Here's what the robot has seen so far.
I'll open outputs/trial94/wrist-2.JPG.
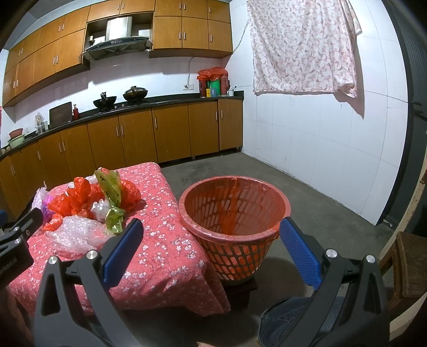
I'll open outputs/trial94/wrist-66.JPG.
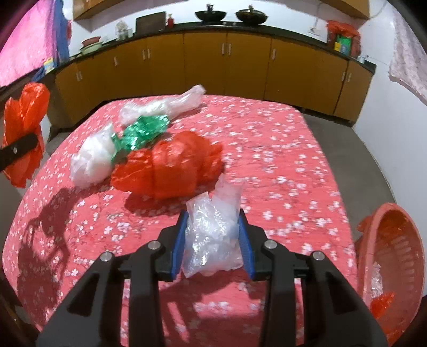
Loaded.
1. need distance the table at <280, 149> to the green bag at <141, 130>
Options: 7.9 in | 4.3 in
7.9 in
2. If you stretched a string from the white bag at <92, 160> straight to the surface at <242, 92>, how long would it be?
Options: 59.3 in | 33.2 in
59.3 in
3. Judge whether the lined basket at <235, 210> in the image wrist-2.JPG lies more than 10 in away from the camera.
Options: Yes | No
Yes
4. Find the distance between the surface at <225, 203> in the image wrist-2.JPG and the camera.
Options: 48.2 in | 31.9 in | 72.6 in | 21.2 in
21.2 in
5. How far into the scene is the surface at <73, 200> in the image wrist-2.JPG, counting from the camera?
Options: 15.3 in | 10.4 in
10.4 in
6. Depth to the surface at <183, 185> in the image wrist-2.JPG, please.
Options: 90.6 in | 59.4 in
59.4 in
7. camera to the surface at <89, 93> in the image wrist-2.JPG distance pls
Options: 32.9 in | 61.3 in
61.3 in
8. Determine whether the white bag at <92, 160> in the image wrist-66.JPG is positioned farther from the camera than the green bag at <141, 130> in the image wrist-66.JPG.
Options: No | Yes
No
